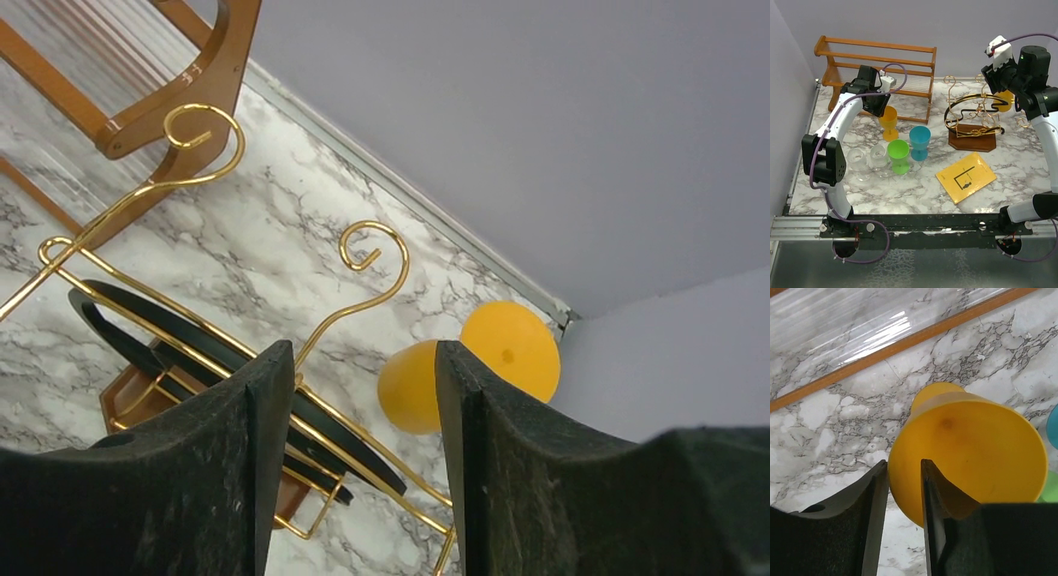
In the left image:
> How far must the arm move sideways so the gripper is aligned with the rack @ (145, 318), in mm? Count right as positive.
-111
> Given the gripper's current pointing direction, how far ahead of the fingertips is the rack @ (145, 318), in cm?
5.7
